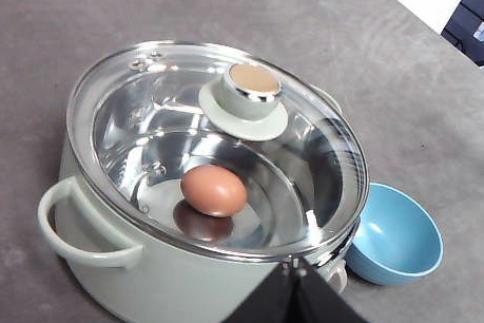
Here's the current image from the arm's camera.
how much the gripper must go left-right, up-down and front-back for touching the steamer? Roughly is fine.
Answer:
Looks like 9 cm to the left, 10 cm down and 16 cm forward.
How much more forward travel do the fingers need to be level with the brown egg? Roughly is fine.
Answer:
The brown egg is 26 cm ahead.
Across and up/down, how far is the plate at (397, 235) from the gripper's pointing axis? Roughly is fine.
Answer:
The in-plane displacement from the gripper axis to the plate at (397, 235) amounts to 12 cm to the right and 18 cm down.
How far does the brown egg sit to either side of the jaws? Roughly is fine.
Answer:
About 7 cm to the left, I think.
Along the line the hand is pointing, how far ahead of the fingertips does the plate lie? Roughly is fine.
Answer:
Around 37 cm to go.
